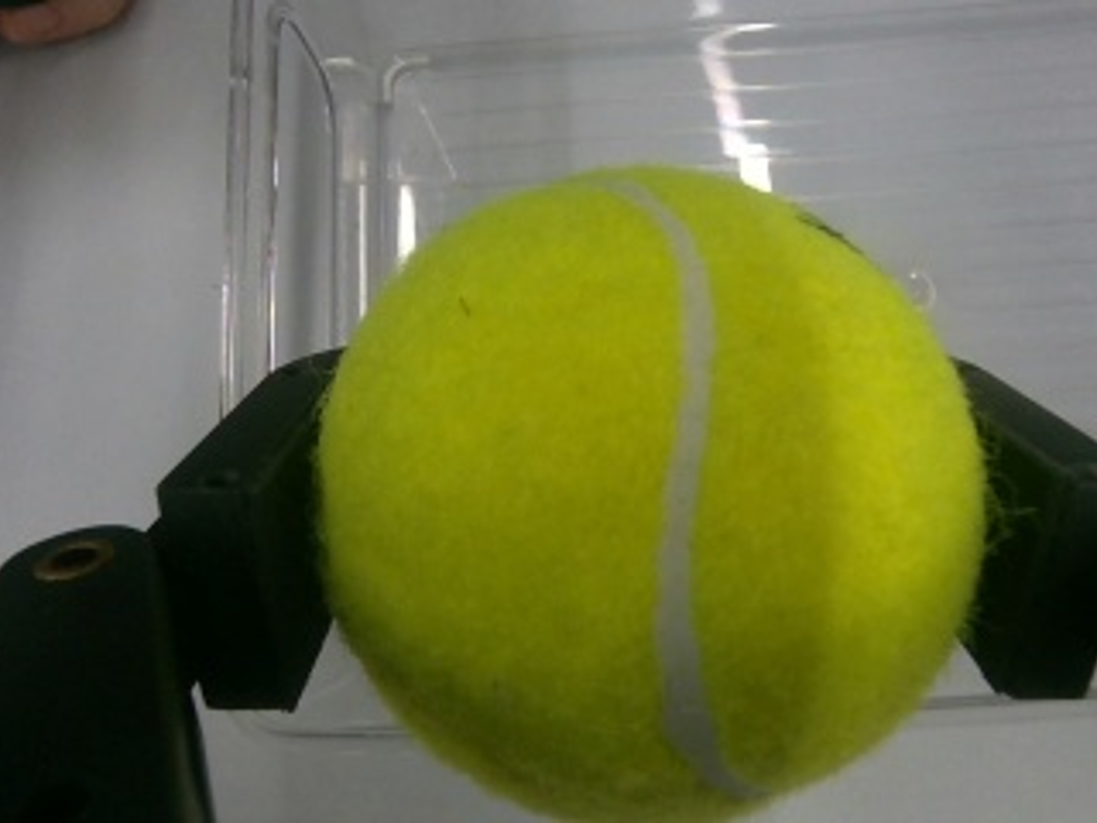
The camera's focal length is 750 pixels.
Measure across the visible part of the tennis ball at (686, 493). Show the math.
Physical span ≈ 6.3 cm
Edge pixels: (323, 493), (982, 493)
Apparent span = 982 - 323 = 659 px
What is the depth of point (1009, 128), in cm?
19.7
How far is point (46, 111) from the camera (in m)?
0.21
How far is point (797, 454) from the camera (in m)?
0.06
